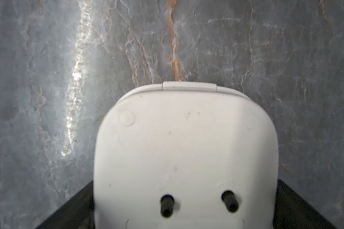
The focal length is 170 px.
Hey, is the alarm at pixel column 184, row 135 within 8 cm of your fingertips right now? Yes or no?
yes
